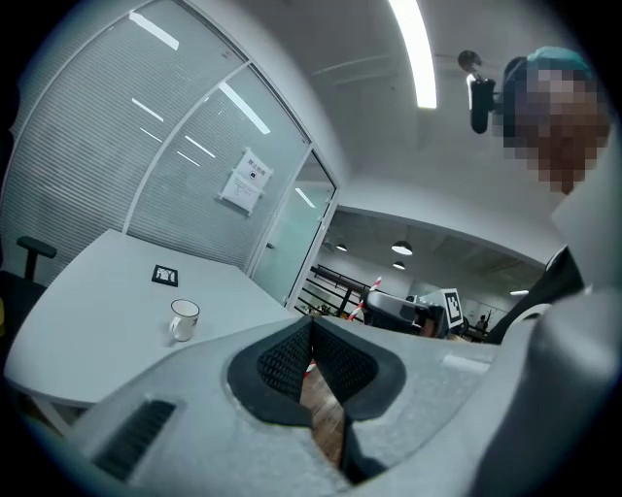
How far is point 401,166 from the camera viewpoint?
216.4 cm

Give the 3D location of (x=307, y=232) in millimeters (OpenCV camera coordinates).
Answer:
(-61, -214, 2246)

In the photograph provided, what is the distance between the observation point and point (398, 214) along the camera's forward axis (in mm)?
1940

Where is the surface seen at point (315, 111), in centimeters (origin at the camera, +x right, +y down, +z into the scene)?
(4.8, -167.9, 142.7)

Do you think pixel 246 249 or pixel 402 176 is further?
pixel 402 176

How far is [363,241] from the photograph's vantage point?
6.068 metres

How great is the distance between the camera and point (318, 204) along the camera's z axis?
223.5 centimetres

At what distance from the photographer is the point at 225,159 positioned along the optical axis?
3.124ft

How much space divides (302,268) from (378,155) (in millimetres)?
2583

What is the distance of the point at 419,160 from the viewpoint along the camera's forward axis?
2.034m

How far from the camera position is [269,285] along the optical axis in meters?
2.031

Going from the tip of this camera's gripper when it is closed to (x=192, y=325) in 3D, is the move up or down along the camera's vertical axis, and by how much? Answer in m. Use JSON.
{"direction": "down", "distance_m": 0.154}

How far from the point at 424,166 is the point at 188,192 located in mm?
3190

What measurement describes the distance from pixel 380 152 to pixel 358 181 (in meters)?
0.794

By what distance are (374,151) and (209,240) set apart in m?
3.084

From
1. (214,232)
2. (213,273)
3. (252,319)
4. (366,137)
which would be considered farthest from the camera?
(366,137)

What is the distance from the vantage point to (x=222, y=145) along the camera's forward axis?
884mm

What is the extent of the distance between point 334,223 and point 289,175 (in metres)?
4.771

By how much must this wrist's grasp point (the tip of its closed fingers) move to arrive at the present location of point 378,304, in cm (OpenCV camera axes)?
(8.7, 2.9, 7.9)

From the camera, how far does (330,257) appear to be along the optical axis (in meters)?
6.620

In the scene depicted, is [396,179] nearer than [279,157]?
No

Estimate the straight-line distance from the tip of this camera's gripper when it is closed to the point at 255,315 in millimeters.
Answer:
638

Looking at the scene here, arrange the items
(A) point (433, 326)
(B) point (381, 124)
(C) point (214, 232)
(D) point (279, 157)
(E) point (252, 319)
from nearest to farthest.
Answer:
(A) point (433, 326), (E) point (252, 319), (C) point (214, 232), (D) point (279, 157), (B) point (381, 124)

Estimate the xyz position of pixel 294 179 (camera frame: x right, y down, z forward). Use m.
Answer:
(-0.186, -0.759, 1.556)

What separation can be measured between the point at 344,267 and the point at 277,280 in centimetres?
480.8

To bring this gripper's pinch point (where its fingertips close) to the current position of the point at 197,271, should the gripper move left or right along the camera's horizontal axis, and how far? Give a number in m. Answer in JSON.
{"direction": "left", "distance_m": 0.684}

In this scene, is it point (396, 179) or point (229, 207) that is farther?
point (396, 179)
